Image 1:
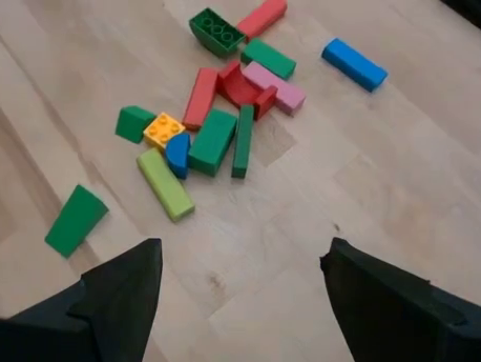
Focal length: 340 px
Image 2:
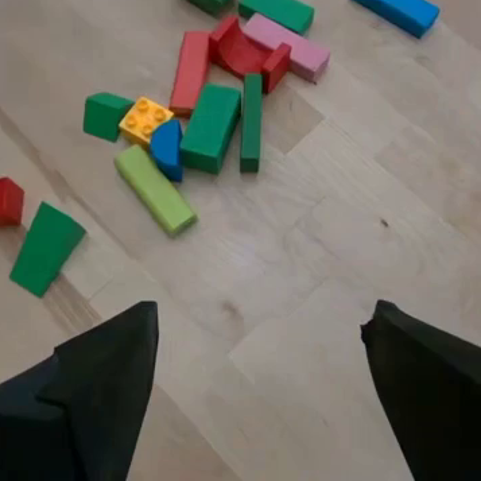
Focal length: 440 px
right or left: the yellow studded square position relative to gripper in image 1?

left

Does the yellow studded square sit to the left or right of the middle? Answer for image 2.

left

